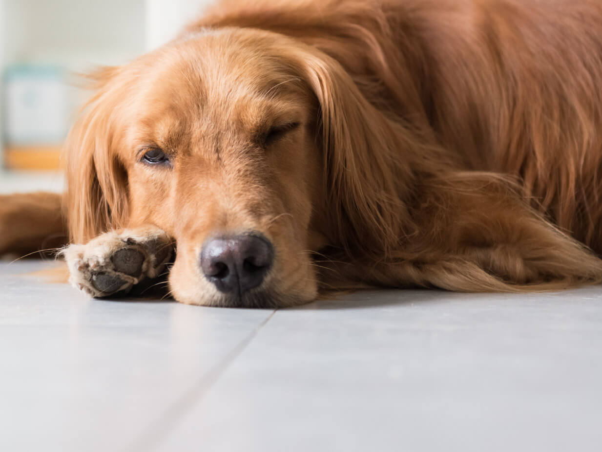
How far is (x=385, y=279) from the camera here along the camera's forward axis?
1730 mm

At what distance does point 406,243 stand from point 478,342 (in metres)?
0.64

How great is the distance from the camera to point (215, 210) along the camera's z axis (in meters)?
1.46

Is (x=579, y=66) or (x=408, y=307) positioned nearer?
(x=408, y=307)

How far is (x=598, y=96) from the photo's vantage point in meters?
1.98

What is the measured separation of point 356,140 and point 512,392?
93cm

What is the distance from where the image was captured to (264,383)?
0.96 meters

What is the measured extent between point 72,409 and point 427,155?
122cm

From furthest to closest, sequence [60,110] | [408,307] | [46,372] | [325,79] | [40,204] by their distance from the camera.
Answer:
[60,110] > [40,204] > [325,79] > [408,307] > [46,372]

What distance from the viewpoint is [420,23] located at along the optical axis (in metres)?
2.08

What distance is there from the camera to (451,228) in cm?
178

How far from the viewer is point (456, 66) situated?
2002 millimetres

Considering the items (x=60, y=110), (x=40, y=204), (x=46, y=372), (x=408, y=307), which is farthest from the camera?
(x=60, y=110)

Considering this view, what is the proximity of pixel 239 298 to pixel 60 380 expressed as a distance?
0.50 m

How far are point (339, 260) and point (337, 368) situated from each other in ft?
2.63

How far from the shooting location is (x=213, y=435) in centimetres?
79

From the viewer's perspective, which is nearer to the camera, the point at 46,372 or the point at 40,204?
the point at 46,372

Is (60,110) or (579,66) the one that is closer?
(579,66)

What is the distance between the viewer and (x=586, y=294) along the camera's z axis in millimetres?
1607

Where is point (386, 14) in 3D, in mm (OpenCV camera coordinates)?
(198, -491, 2085)

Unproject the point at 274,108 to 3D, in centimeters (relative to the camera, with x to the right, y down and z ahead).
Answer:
(-5, -22, 164)

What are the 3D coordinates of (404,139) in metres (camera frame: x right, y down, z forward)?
(0.22, -0.18, 1.91)

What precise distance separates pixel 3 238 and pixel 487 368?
137 cm
